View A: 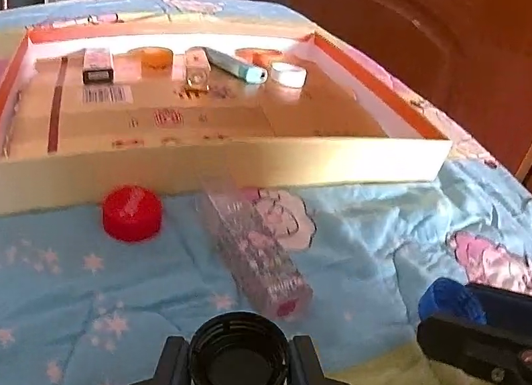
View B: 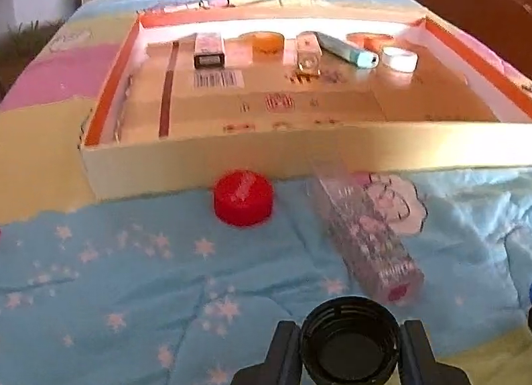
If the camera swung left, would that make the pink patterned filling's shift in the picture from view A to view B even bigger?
yes
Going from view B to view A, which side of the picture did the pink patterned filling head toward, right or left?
left
